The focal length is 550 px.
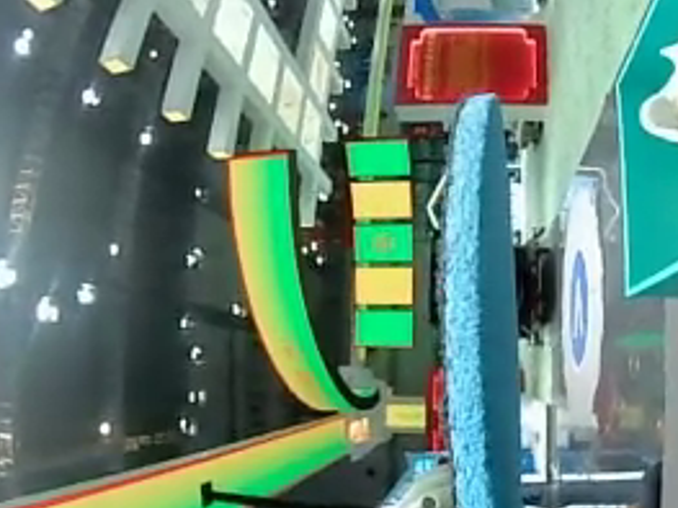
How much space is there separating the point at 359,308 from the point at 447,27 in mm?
4482

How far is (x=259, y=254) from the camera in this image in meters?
7.813

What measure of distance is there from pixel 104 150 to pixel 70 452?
11.612ft

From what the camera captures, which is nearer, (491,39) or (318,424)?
(491,39)

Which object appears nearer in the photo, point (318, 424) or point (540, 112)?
point (540, 112)

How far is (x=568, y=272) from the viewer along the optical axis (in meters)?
5.624

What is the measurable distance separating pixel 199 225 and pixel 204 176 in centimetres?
70.4

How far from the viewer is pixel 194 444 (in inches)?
294.20

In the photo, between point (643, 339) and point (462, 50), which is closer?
point (643, 339)

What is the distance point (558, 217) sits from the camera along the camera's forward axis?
6125mm

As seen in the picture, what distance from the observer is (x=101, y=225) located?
6396mm

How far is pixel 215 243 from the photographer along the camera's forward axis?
26.316ft

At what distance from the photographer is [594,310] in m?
4.640

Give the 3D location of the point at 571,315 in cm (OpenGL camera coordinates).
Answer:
(249.7, -65.2, -550.5)

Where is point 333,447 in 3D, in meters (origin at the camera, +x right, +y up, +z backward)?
(-0.181, -3.065, -8.462)

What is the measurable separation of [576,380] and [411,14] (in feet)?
19.602

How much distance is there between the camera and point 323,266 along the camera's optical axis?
8856 mm
